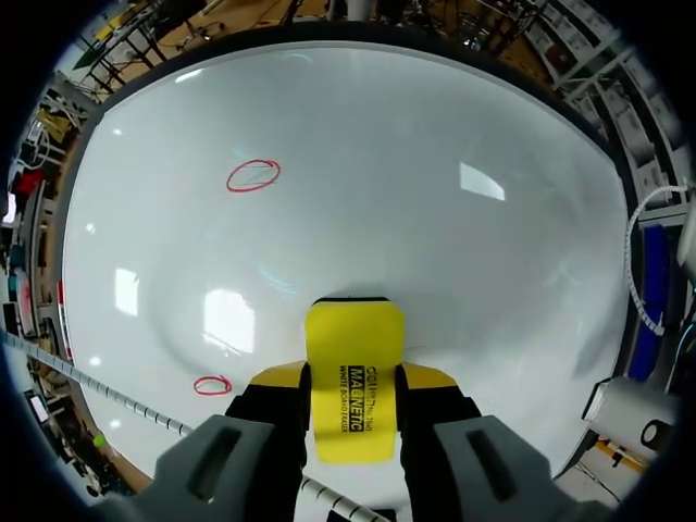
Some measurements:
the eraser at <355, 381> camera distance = 10 centimetres
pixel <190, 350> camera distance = 13 centimetres
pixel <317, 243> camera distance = 14 centimetres
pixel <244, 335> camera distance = 13 centimetres
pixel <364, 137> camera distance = 14 centimetres
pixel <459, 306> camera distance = 14 centimetres
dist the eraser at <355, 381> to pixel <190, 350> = 13 centimetres
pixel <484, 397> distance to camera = 14 centimetres
